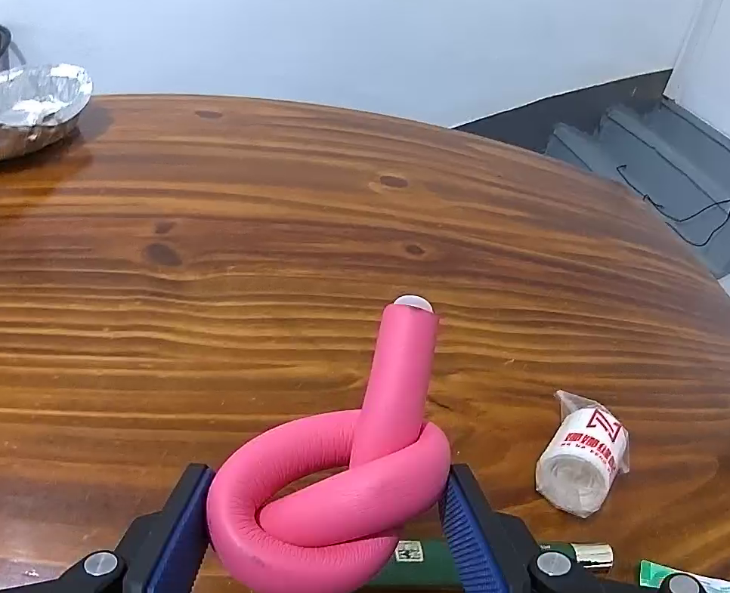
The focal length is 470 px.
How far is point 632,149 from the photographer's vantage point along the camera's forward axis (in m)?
1.567

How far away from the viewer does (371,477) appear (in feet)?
0.322

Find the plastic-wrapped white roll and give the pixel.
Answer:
(583, 461)

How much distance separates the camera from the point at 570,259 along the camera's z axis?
1.301ft

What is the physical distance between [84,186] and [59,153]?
84 millimetres

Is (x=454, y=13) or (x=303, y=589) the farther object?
(x=454, y=13)

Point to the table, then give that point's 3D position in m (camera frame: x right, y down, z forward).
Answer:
(245,244), at (-0.077, -0.035, 0.295)

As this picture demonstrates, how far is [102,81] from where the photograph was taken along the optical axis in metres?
1.447

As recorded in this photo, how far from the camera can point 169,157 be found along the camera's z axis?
37.1cm

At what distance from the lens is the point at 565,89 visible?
165.2cm

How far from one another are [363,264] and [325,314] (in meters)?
0.060

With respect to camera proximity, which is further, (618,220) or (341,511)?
(618,220)

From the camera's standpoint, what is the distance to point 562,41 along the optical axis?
1516 mm

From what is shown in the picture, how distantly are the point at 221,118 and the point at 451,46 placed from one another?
1.389m

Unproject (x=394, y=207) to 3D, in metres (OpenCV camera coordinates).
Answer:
(0.025, -0.074, 0.380)

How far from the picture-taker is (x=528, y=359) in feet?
0.902

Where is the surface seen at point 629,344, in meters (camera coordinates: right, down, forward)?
(0.207, 0.032, 0.320)

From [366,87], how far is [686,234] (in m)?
1.225

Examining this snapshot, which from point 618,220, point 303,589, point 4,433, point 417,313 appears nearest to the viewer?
point 303,589
